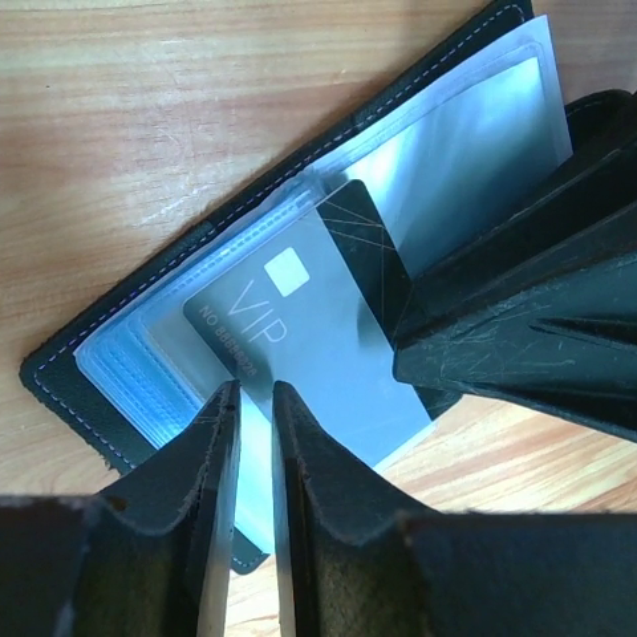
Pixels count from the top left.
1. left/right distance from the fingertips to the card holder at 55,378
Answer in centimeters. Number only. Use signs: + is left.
4.6
